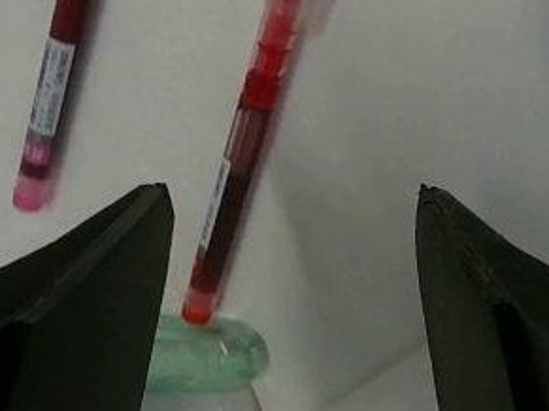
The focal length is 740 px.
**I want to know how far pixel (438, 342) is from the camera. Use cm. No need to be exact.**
About 13 cm.

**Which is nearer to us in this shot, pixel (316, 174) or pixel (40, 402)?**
Pixel (40, 402).

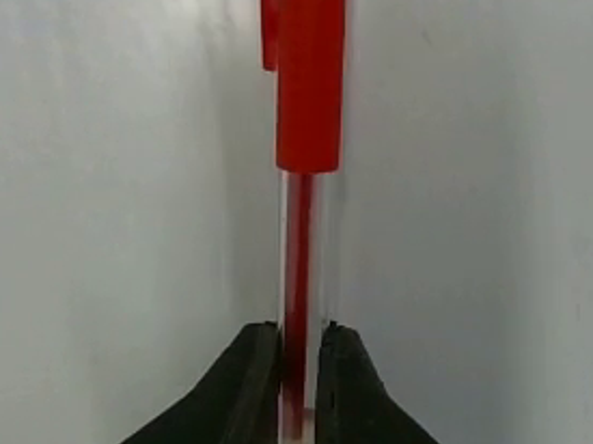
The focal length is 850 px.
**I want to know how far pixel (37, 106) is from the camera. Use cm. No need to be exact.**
About 16 cm.

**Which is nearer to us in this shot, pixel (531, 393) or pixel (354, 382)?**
Pixel (354, 382).

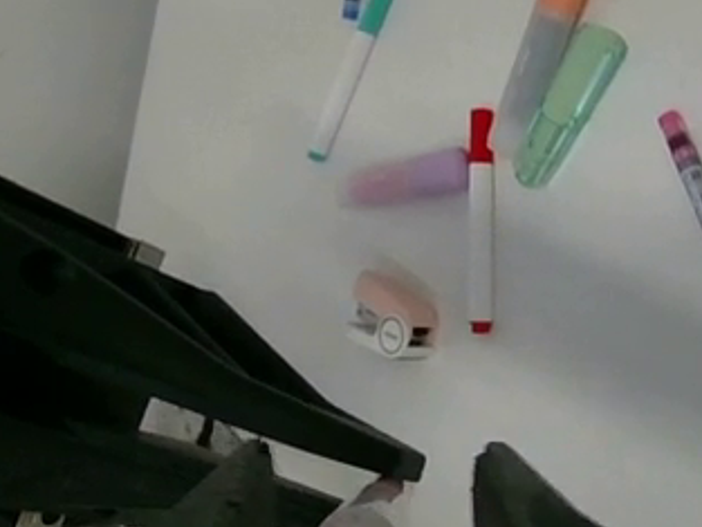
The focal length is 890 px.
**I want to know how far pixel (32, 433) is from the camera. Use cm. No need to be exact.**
About 16 cm.

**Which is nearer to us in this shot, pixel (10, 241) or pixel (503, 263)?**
Pixel (10, 241).

